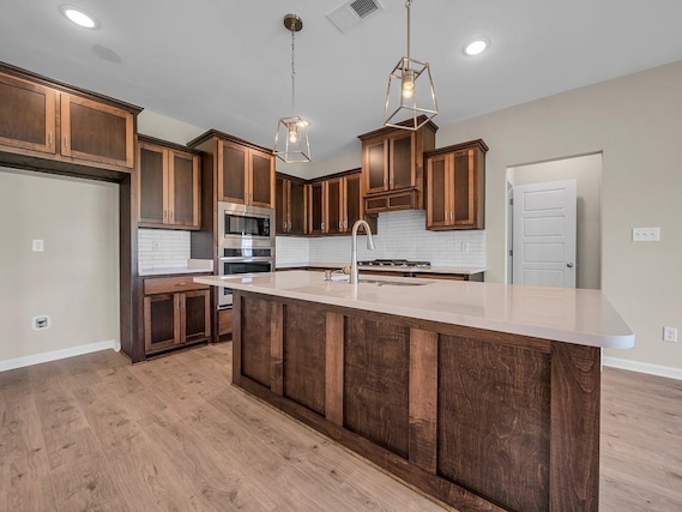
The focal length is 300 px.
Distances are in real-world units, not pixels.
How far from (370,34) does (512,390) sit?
255 cm

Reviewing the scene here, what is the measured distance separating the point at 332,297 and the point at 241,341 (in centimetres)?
137

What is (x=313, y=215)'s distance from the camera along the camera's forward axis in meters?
5.18

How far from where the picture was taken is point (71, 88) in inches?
109

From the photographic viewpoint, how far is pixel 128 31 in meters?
2.34

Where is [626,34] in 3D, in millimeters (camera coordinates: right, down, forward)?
(2231, -1729, 2215)

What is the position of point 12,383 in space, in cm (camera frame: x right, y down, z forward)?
(-278, 108, 269)

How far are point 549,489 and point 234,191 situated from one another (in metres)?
3.88

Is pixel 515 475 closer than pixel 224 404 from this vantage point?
Yes

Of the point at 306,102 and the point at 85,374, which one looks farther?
the point at 306,102

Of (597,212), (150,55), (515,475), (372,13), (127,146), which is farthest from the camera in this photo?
(597,212)

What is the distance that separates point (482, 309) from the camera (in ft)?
3.49

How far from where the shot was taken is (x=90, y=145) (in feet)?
9.50

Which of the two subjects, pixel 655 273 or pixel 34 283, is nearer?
pixel 655 273

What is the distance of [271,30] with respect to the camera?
7.50ft

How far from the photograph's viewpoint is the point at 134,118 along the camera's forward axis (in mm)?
3154

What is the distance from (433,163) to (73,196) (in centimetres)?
406

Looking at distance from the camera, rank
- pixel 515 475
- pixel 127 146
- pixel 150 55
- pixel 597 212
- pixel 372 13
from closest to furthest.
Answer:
1. pixel 515 475
2. pixel 372 13
3. pixel 150 55
4. pixel 127 146
5. pixel 597 212

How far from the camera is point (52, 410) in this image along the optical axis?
7.30 ft

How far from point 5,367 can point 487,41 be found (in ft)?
16.9

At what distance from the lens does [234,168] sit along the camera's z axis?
12.7 ft

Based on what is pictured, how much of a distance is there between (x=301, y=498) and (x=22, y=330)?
3393mm

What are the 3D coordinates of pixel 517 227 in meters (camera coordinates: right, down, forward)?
(2.65, -0.43, 4.34)
